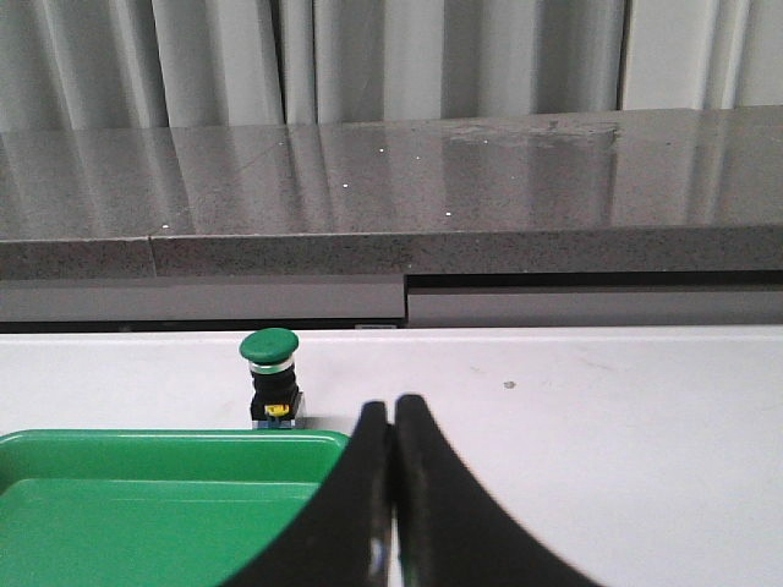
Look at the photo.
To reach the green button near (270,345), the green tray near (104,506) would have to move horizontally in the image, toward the right.
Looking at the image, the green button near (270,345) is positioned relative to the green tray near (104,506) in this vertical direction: up.
